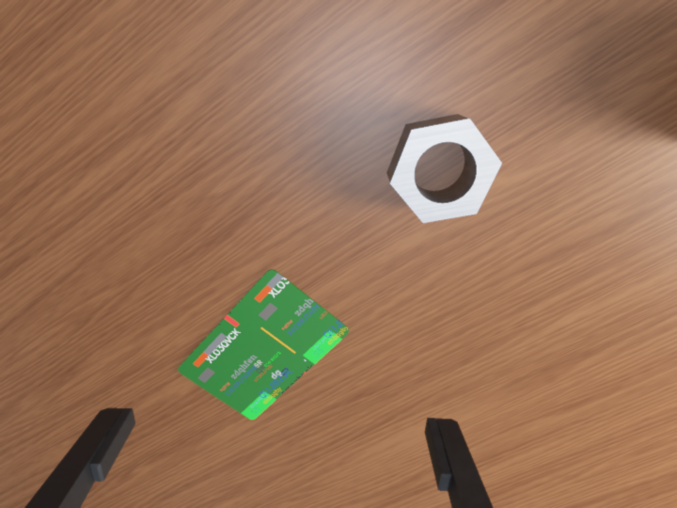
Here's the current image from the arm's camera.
### Which is farther from the spot the photo was taken from, the card at (263,345) or the nut at (465,184)?
card

### Please give distance of pixel (430,127) from the nut at (465,184). [centimeters] No need to be exact. Just the number.
3

### As seen in the photo, which lies farther from the camera: pixel (430,127) or pixel (163,485)?
pixel (163,485)

### Guess how far pixel (379,14) is from the lens. [centimeters] No need to be exact. Just the number.
17

### Could you estimate how far pixel (236,205) is from the camera? [centimeters] No need to be exact. Just the number.
20

### Work out how far pixel (163,485) is from the card at (263,345). [centimeters] No need to be exact. Just the number.
13

